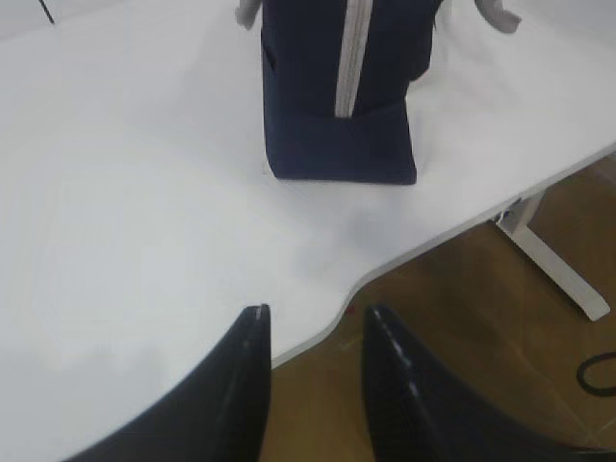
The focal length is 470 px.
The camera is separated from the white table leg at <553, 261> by 1.139 m.
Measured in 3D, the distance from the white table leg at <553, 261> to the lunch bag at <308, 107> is 0.975 m.
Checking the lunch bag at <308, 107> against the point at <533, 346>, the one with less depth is the lunch bag at <308, 107>.
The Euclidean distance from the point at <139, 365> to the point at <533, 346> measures 0.933 m.
